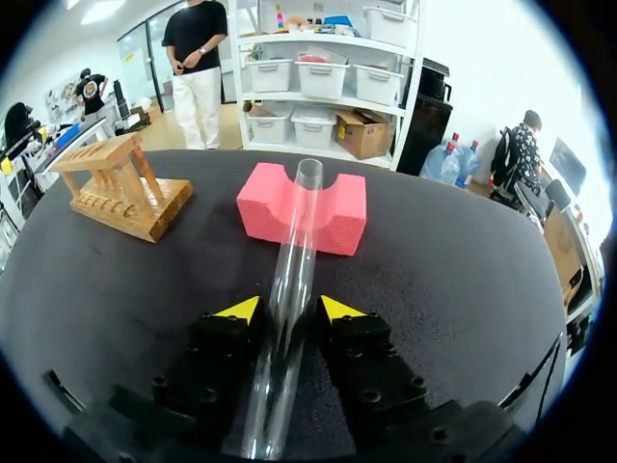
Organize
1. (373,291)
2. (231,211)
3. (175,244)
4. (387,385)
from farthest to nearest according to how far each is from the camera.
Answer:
1. (231,211)
2. (175,244)
3. (373,291)
4. (387,385)

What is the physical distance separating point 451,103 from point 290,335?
1989 millimetres

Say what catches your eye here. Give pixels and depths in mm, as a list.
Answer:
- test tube (290, 242): 120 mm

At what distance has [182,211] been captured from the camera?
167 mm

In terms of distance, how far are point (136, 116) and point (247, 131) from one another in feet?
9.340

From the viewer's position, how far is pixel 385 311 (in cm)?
11.2

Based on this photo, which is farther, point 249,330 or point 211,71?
point 211,71

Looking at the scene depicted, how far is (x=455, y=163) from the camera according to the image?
3.344 feet

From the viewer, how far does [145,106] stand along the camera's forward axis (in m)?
2.526

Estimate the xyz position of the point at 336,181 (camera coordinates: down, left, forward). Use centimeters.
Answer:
(-2.8, -2.7, 13.2)

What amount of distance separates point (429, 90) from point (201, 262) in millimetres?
1738

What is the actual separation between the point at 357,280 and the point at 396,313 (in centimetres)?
3.6

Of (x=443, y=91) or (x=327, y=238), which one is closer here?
(x=327, y=238)

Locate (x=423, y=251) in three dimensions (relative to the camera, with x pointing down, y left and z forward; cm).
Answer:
(2.2, -10.4, 14.1)

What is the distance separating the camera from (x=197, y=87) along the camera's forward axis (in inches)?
43.21

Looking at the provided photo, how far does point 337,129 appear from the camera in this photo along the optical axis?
136.2 cm

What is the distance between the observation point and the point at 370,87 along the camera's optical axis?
0.952 metres

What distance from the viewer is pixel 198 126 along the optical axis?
4.420 ft
